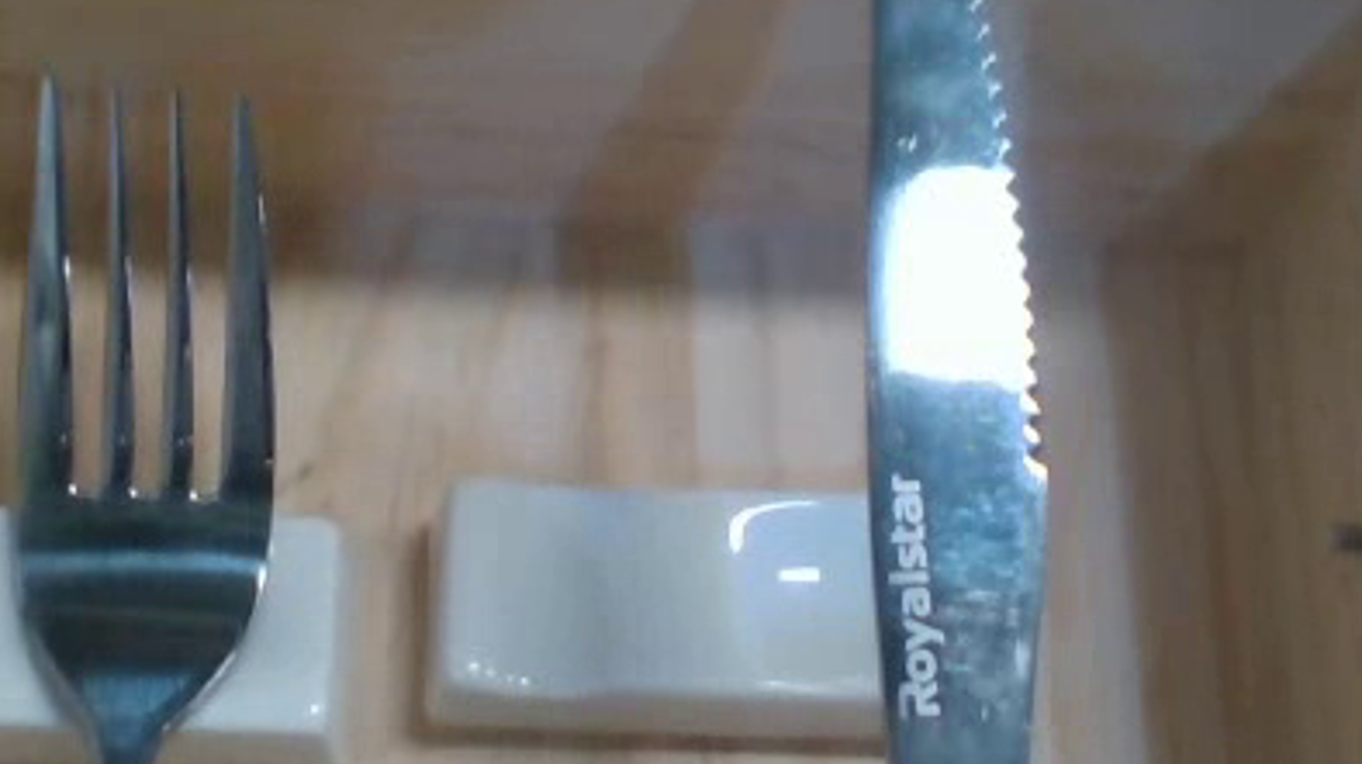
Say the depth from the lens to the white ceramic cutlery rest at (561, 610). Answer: The camera sees the white ceramic cutlery rest at (561, 610) at a depth of 11.0 in.
